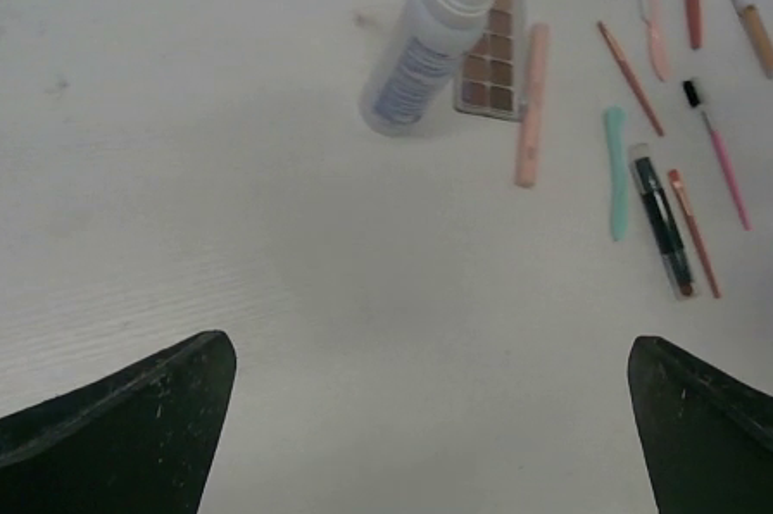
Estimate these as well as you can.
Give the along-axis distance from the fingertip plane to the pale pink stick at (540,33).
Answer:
14.8 inches
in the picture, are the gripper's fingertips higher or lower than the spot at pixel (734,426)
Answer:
Higher
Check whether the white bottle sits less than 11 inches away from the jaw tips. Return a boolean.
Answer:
True
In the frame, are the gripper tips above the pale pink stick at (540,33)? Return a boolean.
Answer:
False
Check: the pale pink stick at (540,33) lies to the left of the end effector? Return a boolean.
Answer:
False
